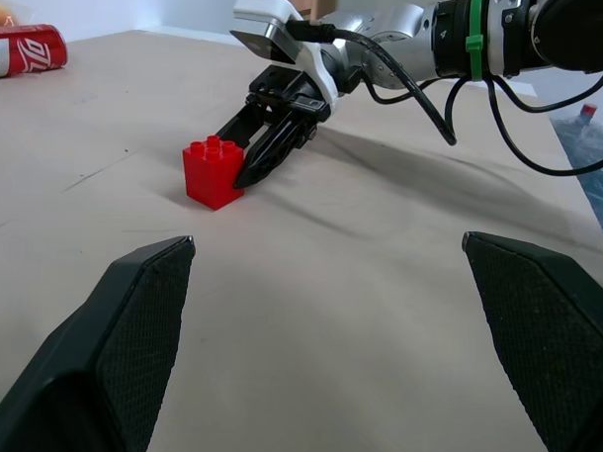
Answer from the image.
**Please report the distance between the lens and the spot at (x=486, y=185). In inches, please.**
The depth is 13.7 inches.

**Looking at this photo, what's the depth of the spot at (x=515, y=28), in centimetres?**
Estimated at 27.1 centimetres.

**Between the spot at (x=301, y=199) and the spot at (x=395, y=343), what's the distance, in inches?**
roughly 5.7 inches

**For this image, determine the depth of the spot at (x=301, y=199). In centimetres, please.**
I'd say 30.5 centimetres.

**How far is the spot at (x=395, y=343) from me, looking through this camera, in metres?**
0.194 metres, roughly.

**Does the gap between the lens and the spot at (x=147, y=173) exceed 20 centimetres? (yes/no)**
yes

